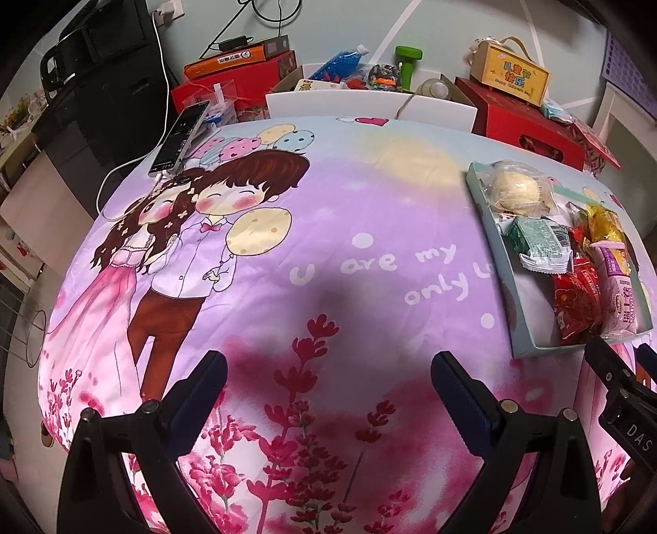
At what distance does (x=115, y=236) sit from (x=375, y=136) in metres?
0.406

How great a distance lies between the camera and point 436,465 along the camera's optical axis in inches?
5.01

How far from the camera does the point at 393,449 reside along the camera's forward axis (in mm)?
137

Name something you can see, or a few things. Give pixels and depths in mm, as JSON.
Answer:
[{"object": "tray", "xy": [492, 246], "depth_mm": 207}, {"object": "black smartphone", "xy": [180, 137], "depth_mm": 323}]

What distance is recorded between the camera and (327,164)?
290 mm

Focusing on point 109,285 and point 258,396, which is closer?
point 258,396

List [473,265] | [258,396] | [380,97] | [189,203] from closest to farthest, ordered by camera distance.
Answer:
[258,396]
[473,265]
[189,203]
[380,97]

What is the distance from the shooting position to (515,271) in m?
0.198

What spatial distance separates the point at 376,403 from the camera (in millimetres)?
156

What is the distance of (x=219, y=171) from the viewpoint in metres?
0.302

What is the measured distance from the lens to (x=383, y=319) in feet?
0.616

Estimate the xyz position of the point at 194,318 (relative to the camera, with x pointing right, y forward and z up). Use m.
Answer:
(-0.116, 0.198, -0.031)

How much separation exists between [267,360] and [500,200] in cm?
25.6

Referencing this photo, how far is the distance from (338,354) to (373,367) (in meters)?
0.027

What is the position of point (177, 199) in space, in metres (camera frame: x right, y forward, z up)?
(-0.197, 0.276, 0.110)

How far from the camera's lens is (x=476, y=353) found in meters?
0.166

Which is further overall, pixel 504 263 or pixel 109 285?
pixel 109 285

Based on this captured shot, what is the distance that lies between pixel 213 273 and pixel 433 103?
45.5 centimetres
